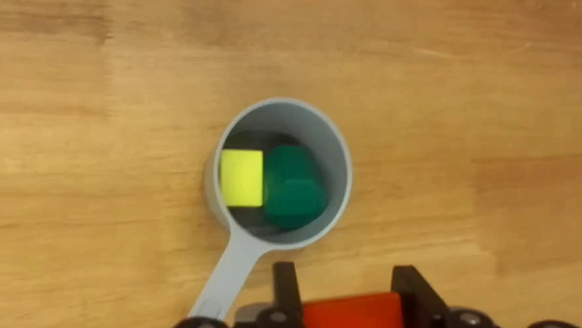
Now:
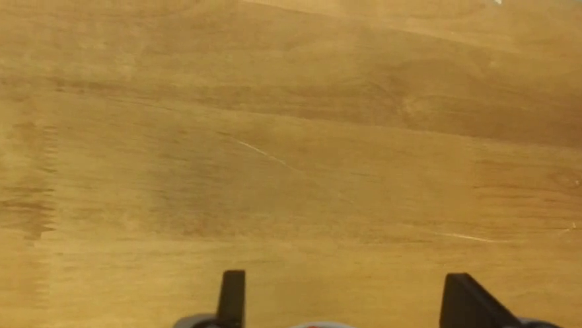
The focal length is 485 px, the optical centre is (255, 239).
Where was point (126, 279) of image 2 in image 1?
[167, 76]
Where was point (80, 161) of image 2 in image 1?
out of view
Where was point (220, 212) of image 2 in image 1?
[235, 27]
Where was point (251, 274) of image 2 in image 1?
[257, 76]
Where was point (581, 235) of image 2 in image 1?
[533, 54]
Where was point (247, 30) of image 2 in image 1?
out of view
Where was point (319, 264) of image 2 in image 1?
[309, 70]
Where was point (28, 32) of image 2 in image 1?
out of view
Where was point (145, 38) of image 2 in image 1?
out of view
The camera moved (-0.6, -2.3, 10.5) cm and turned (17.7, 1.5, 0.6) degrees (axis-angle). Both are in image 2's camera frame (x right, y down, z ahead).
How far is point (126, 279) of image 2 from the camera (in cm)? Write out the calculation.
Same point in image 1: (167, 76)
Lens distortion: small
Corrected for the turn = (167, 76) rotated by (-17.7, -1.5, -0.6) degrees = (158, 232)
Parallax in y = 232 - 279 = -47 px
Pixels from centre = 232 - 239 = -7 px
Depth = (focal length · move down - pixels from centre · move ahead) / parallax = (485 · (-2.3) - (-7) · 10.5) / (-47) = (-1115.5 - (-73.5)) / (-47) = -1042 / (-47) = 22.2 cm
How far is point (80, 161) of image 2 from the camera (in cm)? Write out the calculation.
Same point in image 1: out of view, so can't triangulate
Estimated depth ≈ 23.5 cm
